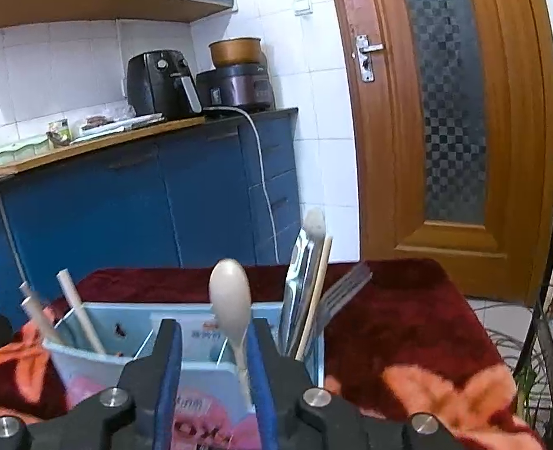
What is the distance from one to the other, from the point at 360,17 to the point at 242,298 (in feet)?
4.23

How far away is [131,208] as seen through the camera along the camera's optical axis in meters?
0.89

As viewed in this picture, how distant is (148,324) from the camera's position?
0.25 meters

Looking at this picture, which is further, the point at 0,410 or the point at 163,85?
the point at 163,85

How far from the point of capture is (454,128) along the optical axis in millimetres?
1193

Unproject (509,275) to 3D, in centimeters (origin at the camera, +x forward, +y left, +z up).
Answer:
(123.8, -95.7, -18.6)

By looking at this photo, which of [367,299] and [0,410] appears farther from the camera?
[367,299]

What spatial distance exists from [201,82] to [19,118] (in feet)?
2.47

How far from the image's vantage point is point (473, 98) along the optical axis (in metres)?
1.12

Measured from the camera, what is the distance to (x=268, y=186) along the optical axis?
56.69 inches

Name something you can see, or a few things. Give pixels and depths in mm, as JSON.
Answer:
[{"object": "white spoon", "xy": [231, 295], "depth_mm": 237}, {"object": "knife", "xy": [301, 277], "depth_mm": 235}, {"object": "light blue utensil caddy", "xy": [104, 363], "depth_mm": 192}]

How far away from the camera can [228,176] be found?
4.023ft

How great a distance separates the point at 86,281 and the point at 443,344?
511 mm

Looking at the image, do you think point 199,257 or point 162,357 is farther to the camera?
point 199,257

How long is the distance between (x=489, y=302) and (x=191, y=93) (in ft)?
4.67

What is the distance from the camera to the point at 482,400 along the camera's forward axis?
0.25 m

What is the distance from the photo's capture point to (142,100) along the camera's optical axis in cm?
117.8

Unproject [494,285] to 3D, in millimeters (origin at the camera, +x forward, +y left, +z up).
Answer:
(1279, -912, -230)
